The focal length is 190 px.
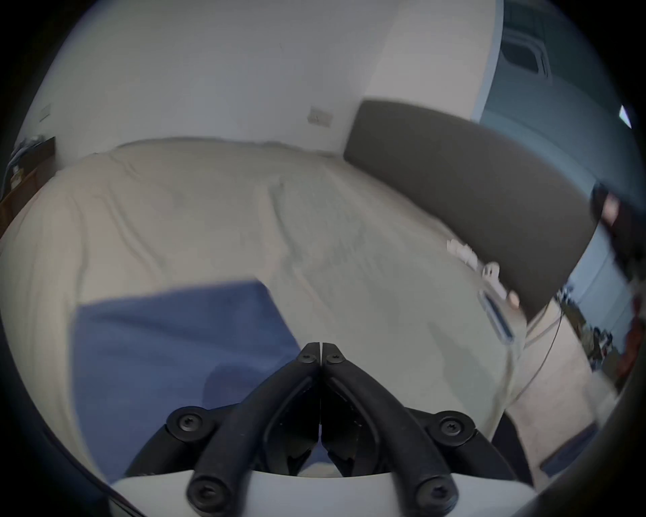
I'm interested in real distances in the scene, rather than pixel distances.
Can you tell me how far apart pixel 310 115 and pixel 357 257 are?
1.199 meters

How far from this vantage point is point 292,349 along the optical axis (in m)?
0.184

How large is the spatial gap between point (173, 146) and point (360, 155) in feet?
3.649

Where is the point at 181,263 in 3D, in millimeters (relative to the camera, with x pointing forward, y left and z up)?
(215, 192, -5)

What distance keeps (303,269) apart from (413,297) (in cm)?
19.7

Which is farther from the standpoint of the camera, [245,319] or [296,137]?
[296,137]

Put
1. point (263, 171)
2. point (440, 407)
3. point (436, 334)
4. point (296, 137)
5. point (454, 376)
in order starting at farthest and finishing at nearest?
point (296, 137) > point (263, 171) > point (436, 334) > point (454, 376) > point (440, 407)

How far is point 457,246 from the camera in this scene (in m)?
0.545

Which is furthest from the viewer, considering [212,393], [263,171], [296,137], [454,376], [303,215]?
[296,137]

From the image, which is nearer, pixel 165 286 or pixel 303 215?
pixel 165 286

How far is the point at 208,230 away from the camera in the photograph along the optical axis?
11.16 inches

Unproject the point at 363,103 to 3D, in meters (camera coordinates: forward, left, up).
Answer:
(1.008, -0.277, 1.067)

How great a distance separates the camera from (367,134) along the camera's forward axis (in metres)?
1.042

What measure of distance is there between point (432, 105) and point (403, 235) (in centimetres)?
83.1

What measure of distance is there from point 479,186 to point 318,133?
42.31 inches

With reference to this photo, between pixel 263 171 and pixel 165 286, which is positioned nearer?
pixel 165 286

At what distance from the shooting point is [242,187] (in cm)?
44.4

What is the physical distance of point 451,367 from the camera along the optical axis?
21.2 centimetres

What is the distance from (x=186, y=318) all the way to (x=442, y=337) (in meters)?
0.353

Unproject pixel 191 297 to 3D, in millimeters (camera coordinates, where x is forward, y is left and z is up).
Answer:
(183, 150, -43)

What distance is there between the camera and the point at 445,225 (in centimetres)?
71.5

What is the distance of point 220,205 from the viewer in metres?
0.352

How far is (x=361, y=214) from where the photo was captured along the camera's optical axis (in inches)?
20.47
